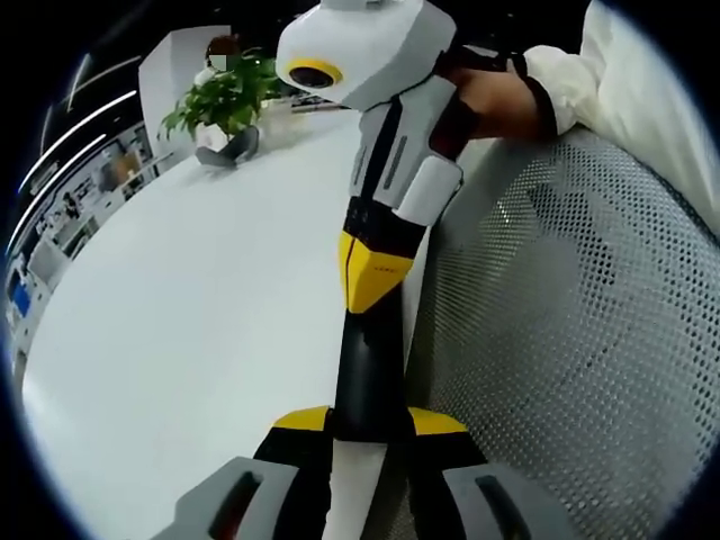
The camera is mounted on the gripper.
Tell me whether the long black remote at <366, 371> is closer to the camera than pixel <546, 447>. Return a boolean. -> False
Pixel <237, 444> further away than the white table at <203, 293>? Return a boolean. -> False
is the camera less than 7 centimetres away from pixel <393, 258>
Return a boolean. -> False
I want to know how far pixel <551, 351> is from the camera. No need to be exact. Don't use digits. -> Eight centimetres.
Looking at this photo, what's the depth of pixel <272, 105>? No need to be exact. Don't use digits. -> Forty-three centimetres.
Find the distance between pixel <402, 267> and the camera. No need to be exact. Don't use digits. -> Twelve centimetres.
